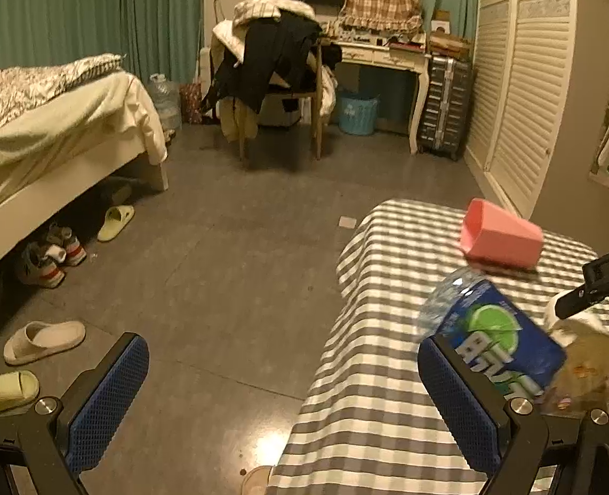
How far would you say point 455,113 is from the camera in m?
1.852

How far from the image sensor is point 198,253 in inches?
43.45

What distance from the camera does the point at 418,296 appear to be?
287 millimetres

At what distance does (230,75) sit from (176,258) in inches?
38.51

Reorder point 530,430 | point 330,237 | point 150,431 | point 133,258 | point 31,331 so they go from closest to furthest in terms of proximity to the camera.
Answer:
1. point 530,430
2. point 150,431
3. point 31,331
4. point 133,258
5. point 330,237

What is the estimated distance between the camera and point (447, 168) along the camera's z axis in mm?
1924

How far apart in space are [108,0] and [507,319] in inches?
140.97

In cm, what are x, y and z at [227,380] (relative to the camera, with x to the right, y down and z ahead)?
(-17.9, 31.9, 72.4)

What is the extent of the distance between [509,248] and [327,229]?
0.985m

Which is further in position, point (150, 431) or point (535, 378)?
point (150, 431)

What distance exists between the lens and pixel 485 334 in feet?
0.594

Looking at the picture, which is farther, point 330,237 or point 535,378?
point 330,237

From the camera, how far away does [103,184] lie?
137.6cm

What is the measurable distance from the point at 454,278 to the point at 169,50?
3253 mm

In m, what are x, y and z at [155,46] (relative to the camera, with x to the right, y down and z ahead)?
(-1.398, -1.944, 2.487)

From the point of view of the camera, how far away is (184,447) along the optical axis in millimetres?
570

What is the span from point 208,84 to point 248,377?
240.9cm

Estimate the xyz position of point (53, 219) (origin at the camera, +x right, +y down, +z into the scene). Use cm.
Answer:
(-98.5, -10.8, 101.5)

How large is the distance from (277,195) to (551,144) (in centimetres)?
119.3

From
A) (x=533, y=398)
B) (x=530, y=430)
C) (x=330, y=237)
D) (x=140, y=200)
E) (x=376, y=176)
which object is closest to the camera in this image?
(x=530, y=430)

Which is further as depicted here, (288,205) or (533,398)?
(288,205)

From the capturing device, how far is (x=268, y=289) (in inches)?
38.86

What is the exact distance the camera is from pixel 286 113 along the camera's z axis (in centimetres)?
210.9
